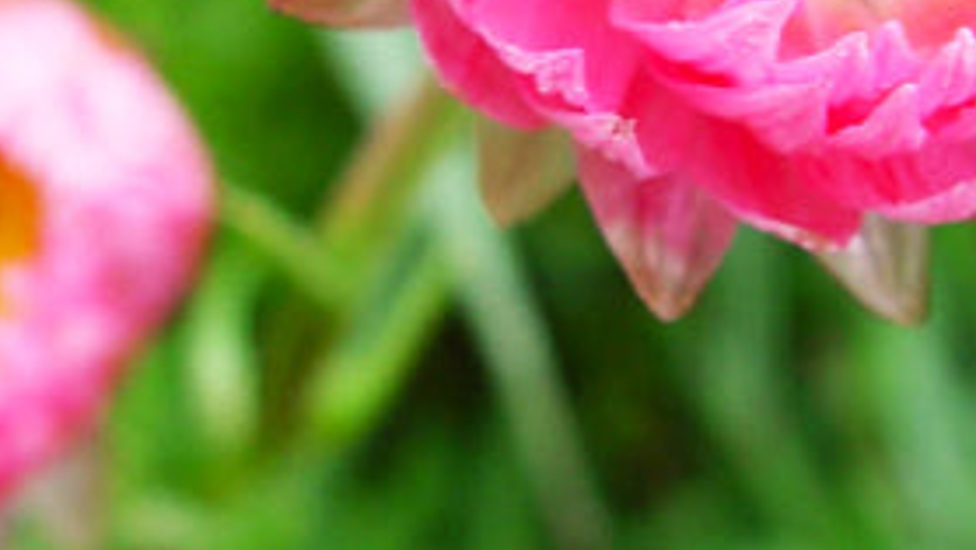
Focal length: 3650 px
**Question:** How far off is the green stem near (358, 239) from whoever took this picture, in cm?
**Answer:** 12

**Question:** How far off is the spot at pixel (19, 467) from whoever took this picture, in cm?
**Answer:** 13

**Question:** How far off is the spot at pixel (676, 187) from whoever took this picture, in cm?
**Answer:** 10

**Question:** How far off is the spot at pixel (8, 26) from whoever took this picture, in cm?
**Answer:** 13

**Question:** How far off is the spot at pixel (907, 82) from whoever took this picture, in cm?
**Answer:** 10

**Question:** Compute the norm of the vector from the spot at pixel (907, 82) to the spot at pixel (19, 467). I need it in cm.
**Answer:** 5

